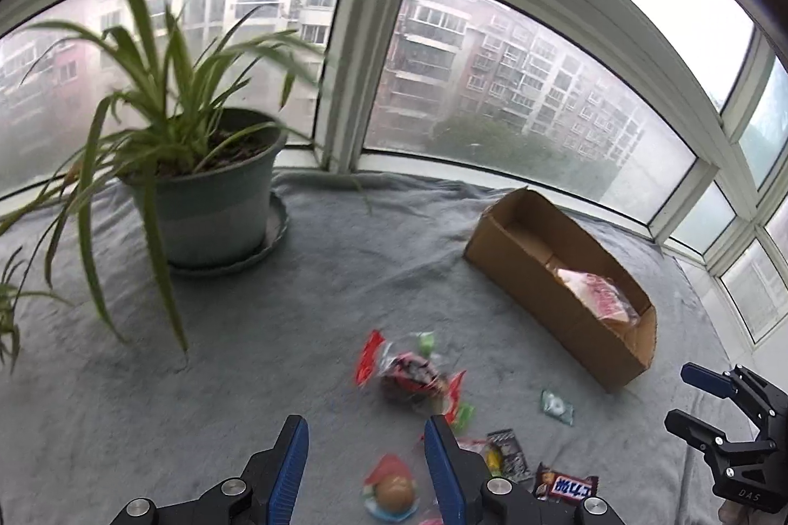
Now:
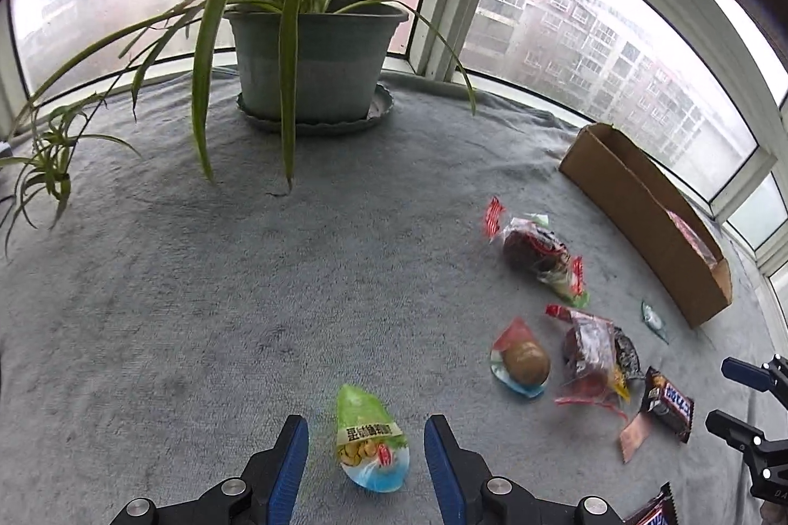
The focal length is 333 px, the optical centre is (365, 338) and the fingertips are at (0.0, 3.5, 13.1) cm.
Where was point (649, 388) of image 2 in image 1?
[537, 484]
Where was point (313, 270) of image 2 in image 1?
[215, 430]
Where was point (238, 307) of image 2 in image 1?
[164, 466]
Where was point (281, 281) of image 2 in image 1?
[191, 443]
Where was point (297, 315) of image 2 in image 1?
[206, 472]
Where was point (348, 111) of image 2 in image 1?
[241, 249]
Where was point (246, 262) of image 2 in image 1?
[164, 426]
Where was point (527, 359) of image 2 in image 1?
[391, 495]
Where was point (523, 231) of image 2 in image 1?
[392, 375]
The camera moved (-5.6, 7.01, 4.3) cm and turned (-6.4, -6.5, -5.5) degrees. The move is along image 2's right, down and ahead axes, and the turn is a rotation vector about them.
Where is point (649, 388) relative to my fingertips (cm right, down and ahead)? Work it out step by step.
Same point in image 1: (537, 484)
Lens distortion: too large to triangulate
Depth: about 18.0 cm
Right of the camera: about 21.3 cm
Down from the camera: about 3.8 cm
Offset = (right, down, depth) - fingertips = (21.3, 3.8, 18.0) - (0.0, 3.5, 13.1) = (21.3, 0.3, 4.9) cm
Would the fingertips close on that exact spot? no
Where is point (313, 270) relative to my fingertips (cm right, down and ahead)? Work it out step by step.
Same point in image 1: (215, 430)
Lens distortion: too large to triangulate
Depth: about 18.3 cm
Right of the camera: about -3.0 cm
Down from the camera: about -3.9 cm
Offset = (right, down, depth) - fingertips = (-3.0, -3.9, 18.3) - (0.0, 3.5, 13.1) = (-3.0, -7.4, 5.2) cm
Would the fingertips close on that exact spot? no
